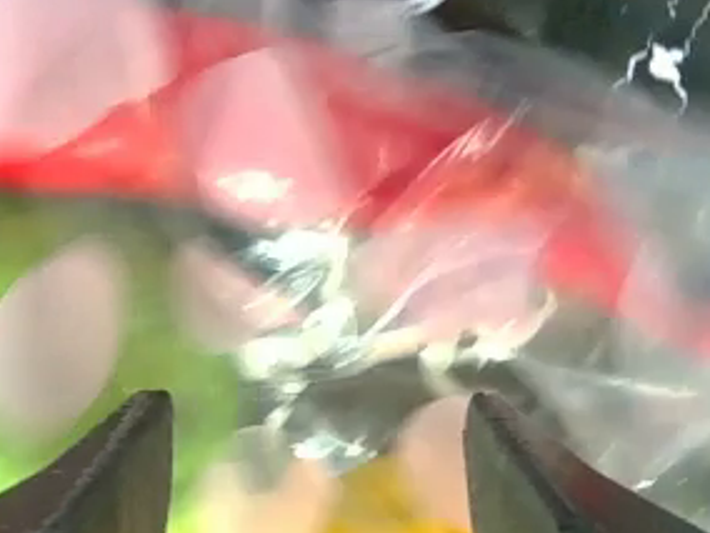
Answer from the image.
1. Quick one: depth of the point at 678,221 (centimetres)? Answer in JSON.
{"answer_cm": 16.1}
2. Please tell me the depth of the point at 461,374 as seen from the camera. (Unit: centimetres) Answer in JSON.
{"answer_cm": 16.3}
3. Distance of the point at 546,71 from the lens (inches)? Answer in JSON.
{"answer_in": 6.1}
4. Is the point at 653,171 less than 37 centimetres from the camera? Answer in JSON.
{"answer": true}
